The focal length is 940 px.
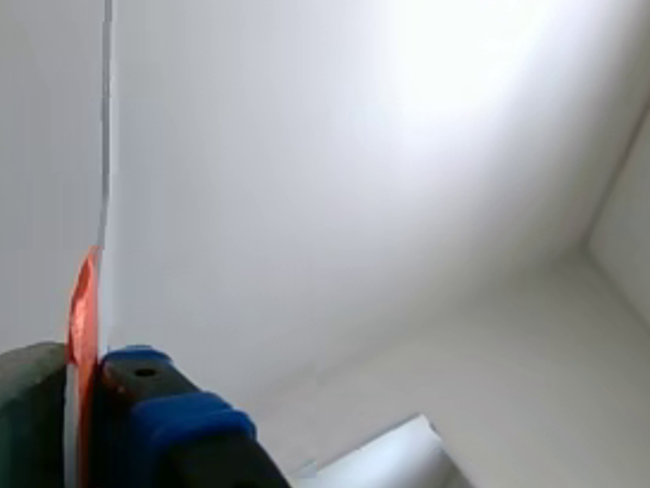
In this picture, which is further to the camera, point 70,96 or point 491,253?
point 491,253

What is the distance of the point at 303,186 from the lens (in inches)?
69.23

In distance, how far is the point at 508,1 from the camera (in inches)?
65.10

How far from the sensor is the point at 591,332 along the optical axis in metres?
2.582

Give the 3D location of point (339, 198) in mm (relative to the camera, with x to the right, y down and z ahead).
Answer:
(22, -84, 1858)

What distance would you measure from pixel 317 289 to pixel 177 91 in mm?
785

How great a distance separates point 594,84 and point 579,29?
0.203 m

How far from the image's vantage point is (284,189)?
5.686 feet

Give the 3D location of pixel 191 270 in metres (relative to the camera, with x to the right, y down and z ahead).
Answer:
(-0.256, 0.050, 1.776)

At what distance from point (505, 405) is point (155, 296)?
1.123 meters

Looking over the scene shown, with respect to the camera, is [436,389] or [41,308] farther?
[436,389]

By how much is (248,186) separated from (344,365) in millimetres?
927

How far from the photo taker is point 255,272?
1904 millimetres

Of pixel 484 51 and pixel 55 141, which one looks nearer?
pixel 55 141

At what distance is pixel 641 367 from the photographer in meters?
2.540

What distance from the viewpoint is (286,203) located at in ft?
5.812

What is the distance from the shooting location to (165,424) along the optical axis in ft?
0.328

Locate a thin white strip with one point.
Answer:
[108,139]
